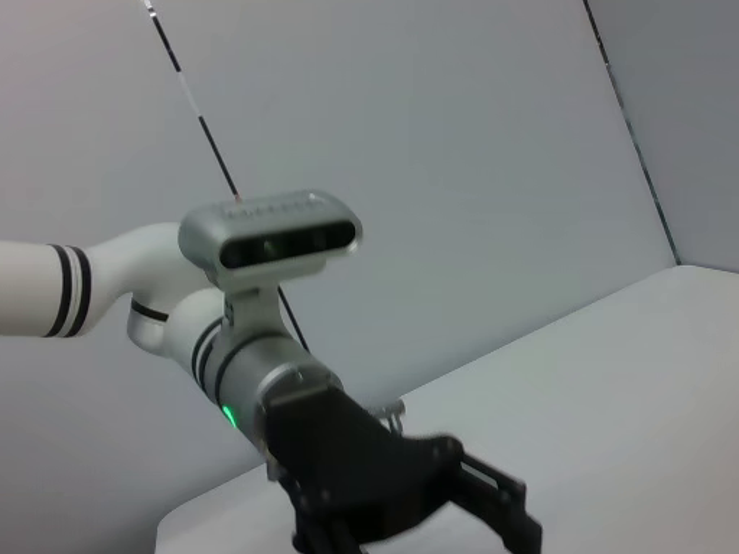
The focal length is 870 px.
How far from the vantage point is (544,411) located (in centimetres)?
72.5

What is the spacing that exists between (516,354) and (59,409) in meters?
0.448

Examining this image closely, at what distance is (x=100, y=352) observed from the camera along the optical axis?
858 mm

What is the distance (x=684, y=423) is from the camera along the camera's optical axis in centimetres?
61.2

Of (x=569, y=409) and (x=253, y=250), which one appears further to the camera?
(x=569, y=409)

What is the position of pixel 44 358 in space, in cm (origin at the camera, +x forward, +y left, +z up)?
(84.8, 30.7, -7.7)

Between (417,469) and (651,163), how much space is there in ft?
1.978

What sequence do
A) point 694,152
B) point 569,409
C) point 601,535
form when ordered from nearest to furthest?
point 601,535
point 569,409
point 694,152

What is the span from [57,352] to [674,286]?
0.611 metres

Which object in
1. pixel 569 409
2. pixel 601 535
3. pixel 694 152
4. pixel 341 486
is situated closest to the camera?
pixel 341 486

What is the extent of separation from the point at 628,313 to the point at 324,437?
1.674ft

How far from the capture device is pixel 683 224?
2.965 feet

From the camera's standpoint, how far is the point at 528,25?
0.884m

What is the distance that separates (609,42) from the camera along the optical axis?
880 mm

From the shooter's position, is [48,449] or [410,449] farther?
[48,449]

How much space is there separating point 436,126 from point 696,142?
0.251 metres

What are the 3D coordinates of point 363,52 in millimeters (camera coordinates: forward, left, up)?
(860, 6, 222)

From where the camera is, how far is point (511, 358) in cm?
87.8

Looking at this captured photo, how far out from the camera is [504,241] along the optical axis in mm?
916

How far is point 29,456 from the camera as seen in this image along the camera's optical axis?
85.7cm

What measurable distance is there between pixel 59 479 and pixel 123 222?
0.839 feet

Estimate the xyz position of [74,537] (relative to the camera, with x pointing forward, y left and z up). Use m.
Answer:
(0.877, 0.287, -0.253)

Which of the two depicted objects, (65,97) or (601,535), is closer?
(601,535)
